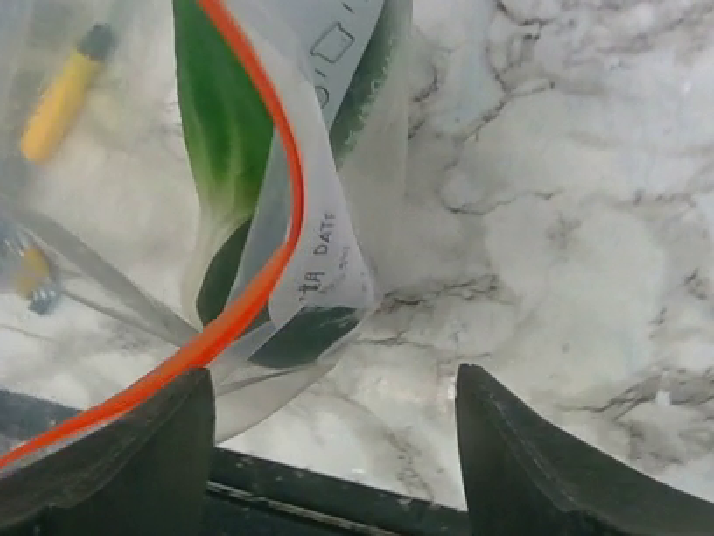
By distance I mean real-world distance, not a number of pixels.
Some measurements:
Measure the straight-line distance from pixel (634, 447) to pixel (520, 349). Reply in plain English.
The vector from pixel (634, 447) to pixel (520, 349) has a length of 6.6 centimeters.
quick check: pixel (413, 91) or pixel (672, 223) closer to cam? Reply in plain English.
Pixel (413, 91) and pixel (672, 223) differ in depth, and the closer of them is pixel (672, 223).
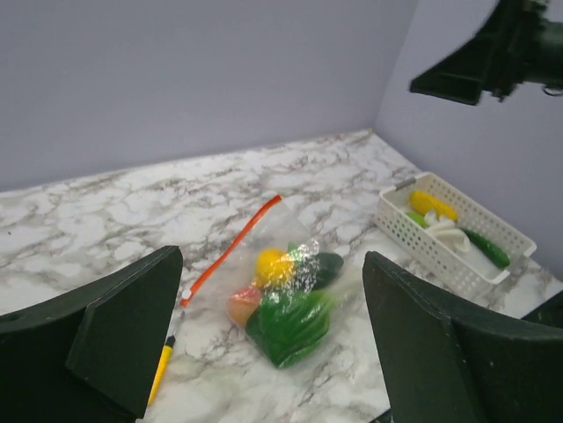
Measure the straight-line distance from pixel (103, 257) to pixel (110, 70). Reply in plain English.
The vector from pixel (103, 257) to pixel (110, 70) has a length of 36.8 centimeters.
quick check: pixel (264, 157) or pixel (252, 365) closer to cam? Reply in plain English.
Pixel (264, 157) and pixel (252, 365) differ in depth, and the closer of them is pixel (252, 365).
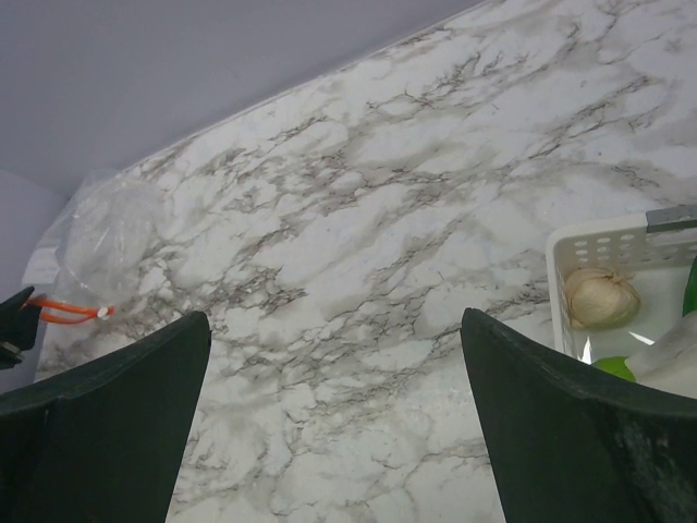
Measure the straight-line distance from pixel (256, 488) to pixel (386, 464). Reply in plain English.
The vector from pixel (256, 488) to pixel (386, 464) has a length of 15.3 centimeters.
quick check: pixel (457, 276) or pixel (49, 182) closer to cam? Reply in plain English.
Pixel (457, 276) and pixel (49, 182) differ in depth, and the closer of them is pixel (457, 276).
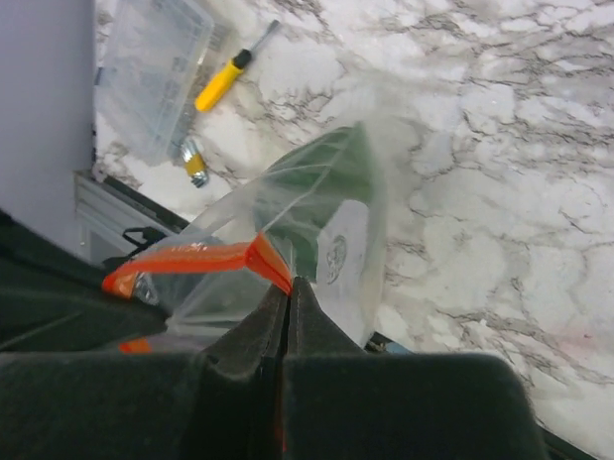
Measure the straight-line distance from pixel (539, 338) to pixel (421, 264). Reply in plain English.
The vector from pixel (539, 338) to pixel (421, 264) has a length of 12.3 centimeters.
quick check: pixel (473, 169) or pixel (394, 440) closer to cam? Reply in plain English.
Pixel (473, 169) and pixel (394, 440) differ in depth, and the closer of them is pixel (394, 440).
